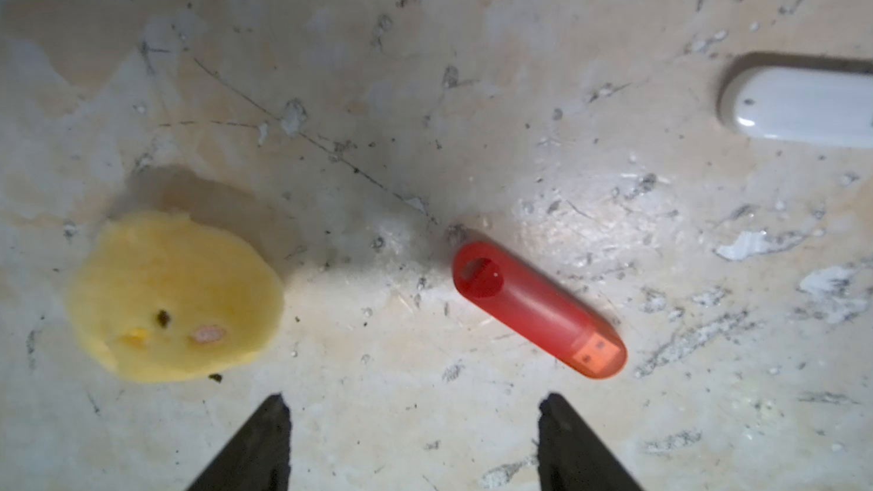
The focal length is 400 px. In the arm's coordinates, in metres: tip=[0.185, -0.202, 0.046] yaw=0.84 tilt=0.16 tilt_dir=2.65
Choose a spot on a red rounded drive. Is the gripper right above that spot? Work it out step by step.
Red rounded drive: at (499, 282)
Spot straight below the gripper: (433, 311)
Offset right in the image ≈ 0.020 m
Offset up in the image ≈ 0.015 m
Image right, in the arm's axes = (cos(yaw), sin(yaw)) = (cos(0.84), sin(0.84)) = (0.667, 0.745)
Image up, in the arm's axes = (-sin(yaw), cos(yaw)) = (-0.745, 0.667)
Move = offset right × image right + offset up × image up = 0.020 × (0.667, 0.745) + 0.015 × (-0.745, 0.667) = (0.002, 0.025) m
New position = tip + move = (0.185, -0.202) + (0.002, 0.025) = (0.187, -0.177) m
Distance to move = √(0.002² + 0.025²) = 0.025 m
Lined up (within 0.02 m)? 0.025 ≥ 0.02, so no
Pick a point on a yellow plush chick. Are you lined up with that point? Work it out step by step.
Yellow plush chick: at (174, 303)
Spot straight below the gripper: (433, 311)
Offset right in the image ≈ -0.067 m
Offset up in the image ≈ 0.019 m
Image right, in the arm's axes = (cos(yaw), sin(yaw)) = (cos(0.84), sin(0.84)) = (0.667, 0.745)
Image up, in the arm's axes = (-sin(yaw), cos(yaw)) = (-0.745, 0.667)
Move = offset right × image right + offset up × image up = -0.067 × (0.667, 0.745) + 0.019 × (-0.745, 0.667) = (-0.059, -0.037) m
New position = tip + move = (0.185, -0.202) + (-0.059, -0.037) = (0.126, -0.239) m
Distance to move = √((-0.059)² + (-0.037)²) = 0.070 m
Lined up (within 0.02 m)? 0.070 ≥ 0.02, so no
